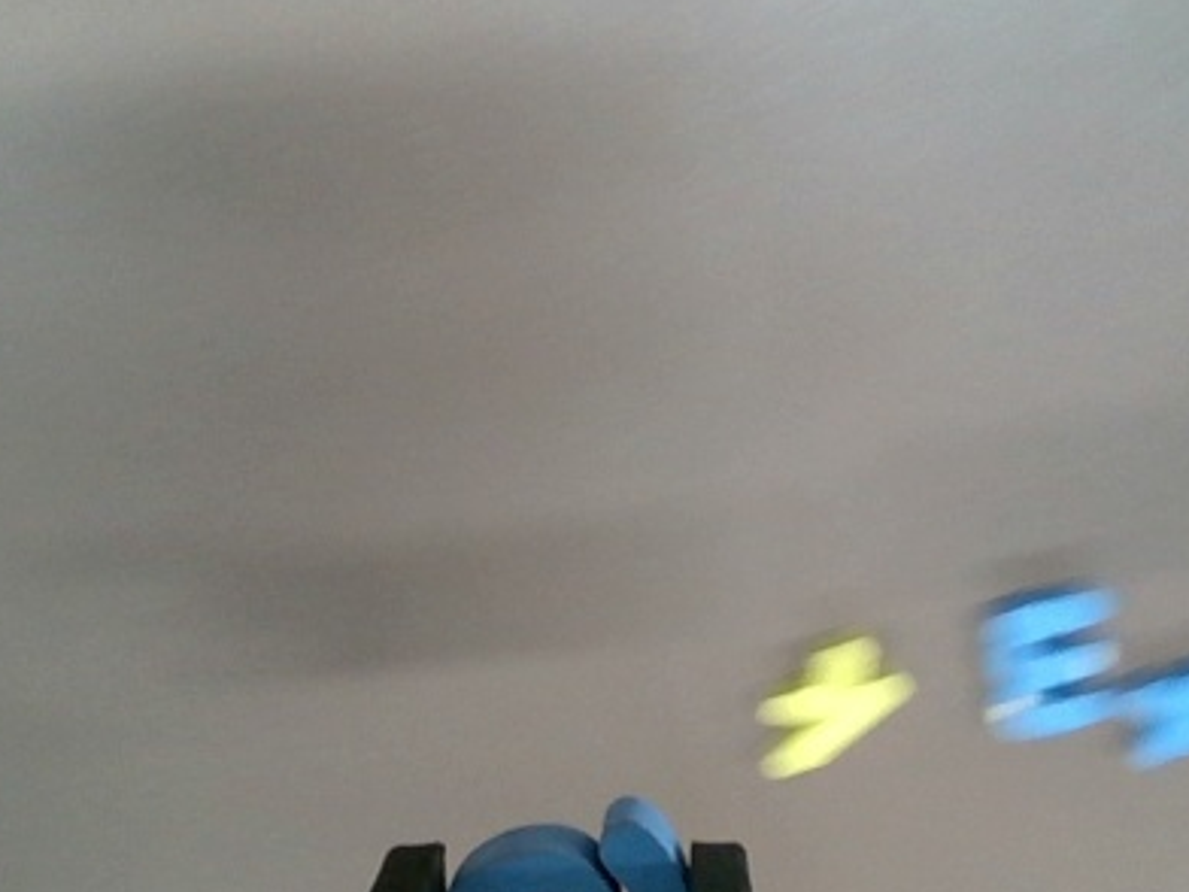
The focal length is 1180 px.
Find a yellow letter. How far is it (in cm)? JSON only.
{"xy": [829, 705], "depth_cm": 28.2}
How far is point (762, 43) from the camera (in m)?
0.237
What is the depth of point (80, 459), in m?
0.265
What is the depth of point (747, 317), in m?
0.257
